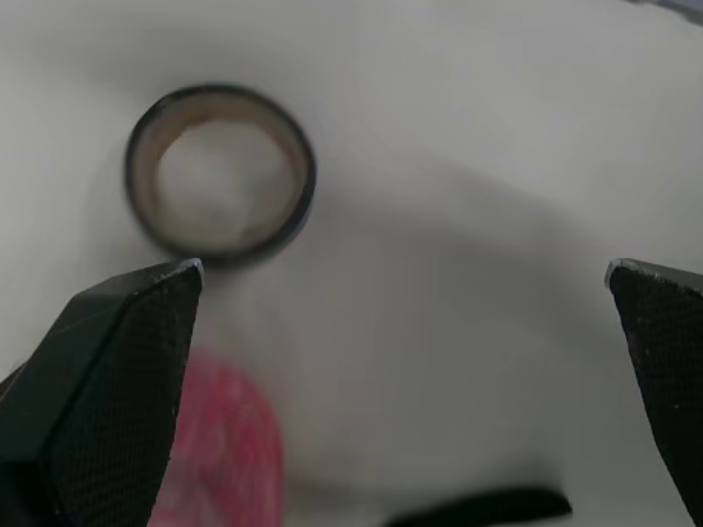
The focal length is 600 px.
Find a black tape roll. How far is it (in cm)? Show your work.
Location: (190, 107)
Edges: (126, 175), (315, 175)
Size in the image = 315 - 126 = 189 px
Physical size ≈ 4.3 cm
Distance = focal length × physical size / size in the image = 600 × 4.3 / 189 = 13.7 cm
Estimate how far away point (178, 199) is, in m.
0.138
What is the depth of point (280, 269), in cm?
13.6
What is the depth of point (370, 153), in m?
0.144
